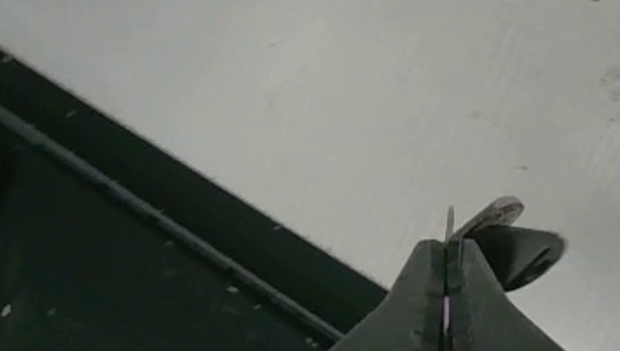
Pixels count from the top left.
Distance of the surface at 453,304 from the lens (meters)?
0.106 meters
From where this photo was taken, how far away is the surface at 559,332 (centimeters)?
27.0 centimeters
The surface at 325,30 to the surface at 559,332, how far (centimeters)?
15.4 centimeters
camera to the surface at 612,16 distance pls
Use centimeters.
25.7 centimeters
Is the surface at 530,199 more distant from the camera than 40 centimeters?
no
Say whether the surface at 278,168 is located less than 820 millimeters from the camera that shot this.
yes
